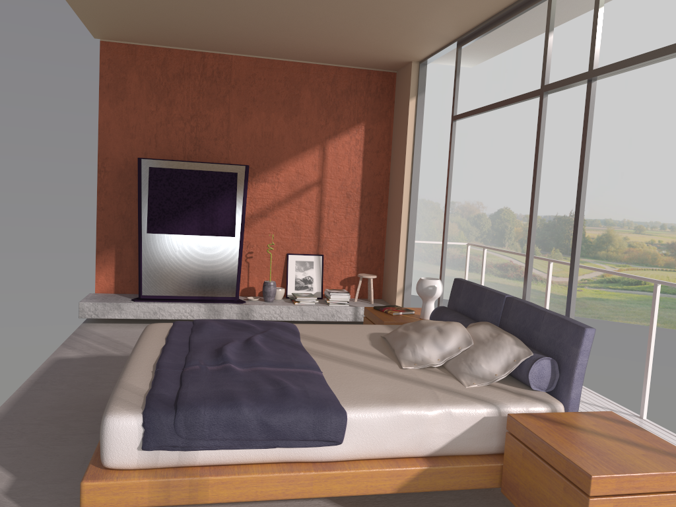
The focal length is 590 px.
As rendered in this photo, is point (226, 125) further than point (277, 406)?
Yes

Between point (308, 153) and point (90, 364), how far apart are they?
356 cm

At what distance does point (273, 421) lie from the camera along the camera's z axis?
101 inches

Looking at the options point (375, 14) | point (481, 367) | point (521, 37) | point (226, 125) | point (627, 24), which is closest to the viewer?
point (481, 367)

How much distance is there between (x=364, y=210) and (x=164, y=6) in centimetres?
332

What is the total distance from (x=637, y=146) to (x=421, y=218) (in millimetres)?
8391

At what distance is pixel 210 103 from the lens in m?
6.89

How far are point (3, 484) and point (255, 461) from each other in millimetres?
1365

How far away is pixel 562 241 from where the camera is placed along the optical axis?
72.3 ft

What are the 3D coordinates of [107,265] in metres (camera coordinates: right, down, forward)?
(-2.69, 0.14, 6.83)

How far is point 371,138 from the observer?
289 inches

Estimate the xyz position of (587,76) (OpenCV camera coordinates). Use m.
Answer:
(1.59, -1.13, 3.73)

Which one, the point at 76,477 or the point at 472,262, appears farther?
the point at 472,262

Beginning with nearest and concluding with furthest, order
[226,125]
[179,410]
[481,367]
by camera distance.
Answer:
[179,410], [481,367], [226,125]

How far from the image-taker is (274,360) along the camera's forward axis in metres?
3.30

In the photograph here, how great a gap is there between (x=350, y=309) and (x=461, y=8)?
349cm

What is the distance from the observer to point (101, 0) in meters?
5.20

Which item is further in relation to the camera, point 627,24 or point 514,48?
point 514,48

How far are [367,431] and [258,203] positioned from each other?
4770 millimetres

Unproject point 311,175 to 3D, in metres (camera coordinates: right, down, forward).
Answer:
(-0.33, -0.96, 7.23)

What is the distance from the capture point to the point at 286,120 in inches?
280

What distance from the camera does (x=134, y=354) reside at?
133 inches

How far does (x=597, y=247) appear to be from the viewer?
21503mm
